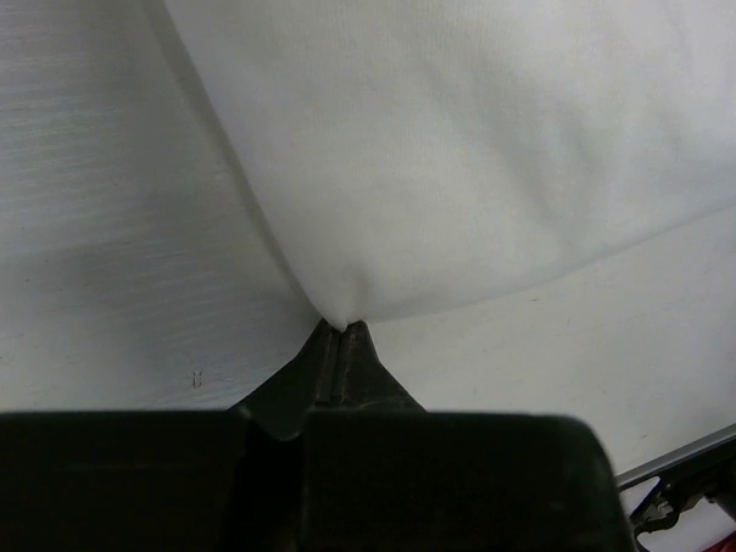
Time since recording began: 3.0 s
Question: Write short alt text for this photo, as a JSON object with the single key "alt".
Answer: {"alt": "A dark gripper pinching the corner of a white cloth on a pale surface"}

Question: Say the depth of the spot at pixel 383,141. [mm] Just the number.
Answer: 122

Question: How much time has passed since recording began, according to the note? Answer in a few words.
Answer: 3.0 s

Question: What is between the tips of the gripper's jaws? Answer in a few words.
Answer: A corner of white fabric

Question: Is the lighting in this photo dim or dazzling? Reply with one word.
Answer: Dim

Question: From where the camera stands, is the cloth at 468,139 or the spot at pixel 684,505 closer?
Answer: cloth at 468,139

